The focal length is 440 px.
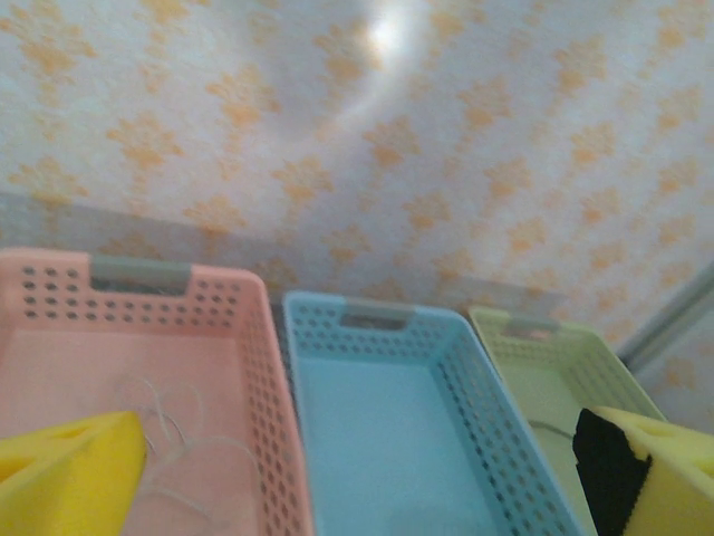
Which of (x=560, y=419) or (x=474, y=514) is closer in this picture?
(x=474, y=514)

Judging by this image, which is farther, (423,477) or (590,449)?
(423,477)

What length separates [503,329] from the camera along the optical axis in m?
0.54

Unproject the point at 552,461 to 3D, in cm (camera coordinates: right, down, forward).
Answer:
(22.2, 21.2, 48.0)

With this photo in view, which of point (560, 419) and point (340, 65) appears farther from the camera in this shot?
point (560, 419)

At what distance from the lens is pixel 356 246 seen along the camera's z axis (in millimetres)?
494

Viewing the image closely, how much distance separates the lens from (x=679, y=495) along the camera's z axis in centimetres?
6.4

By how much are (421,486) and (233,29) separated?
1.367ft

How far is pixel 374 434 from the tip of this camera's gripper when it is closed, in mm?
352

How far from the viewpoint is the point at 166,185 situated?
1.332ft

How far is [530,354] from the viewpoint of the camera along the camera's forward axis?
577mm

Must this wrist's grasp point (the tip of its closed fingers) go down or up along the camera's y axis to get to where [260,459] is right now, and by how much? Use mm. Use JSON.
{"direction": "down", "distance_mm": 114}

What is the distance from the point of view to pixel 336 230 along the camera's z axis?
0.47 meters

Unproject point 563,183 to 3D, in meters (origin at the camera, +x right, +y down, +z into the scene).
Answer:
(0.241, -0.097, 0.495)

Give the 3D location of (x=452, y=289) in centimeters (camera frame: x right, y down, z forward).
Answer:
(13.1, 2.7, 57.0)

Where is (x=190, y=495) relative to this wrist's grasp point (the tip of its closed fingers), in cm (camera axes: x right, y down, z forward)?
(-12.0, 13.2, 22.8)

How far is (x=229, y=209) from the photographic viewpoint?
17.10 inches

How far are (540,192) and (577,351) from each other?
23.3 cm

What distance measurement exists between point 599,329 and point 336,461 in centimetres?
51.8

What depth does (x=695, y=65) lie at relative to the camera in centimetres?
43.0

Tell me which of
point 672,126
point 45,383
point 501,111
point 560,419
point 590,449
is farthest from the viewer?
point 560,419

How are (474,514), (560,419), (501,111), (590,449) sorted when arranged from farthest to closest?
(560,419) → (501,111) → (474,514) → (590,449)

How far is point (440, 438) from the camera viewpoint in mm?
448

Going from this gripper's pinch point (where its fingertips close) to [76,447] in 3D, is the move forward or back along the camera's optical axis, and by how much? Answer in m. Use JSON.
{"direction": "back", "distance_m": 0.019}

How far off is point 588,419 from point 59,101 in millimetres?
413

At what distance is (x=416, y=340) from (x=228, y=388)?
20.8cm

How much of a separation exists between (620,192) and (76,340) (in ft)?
1.97
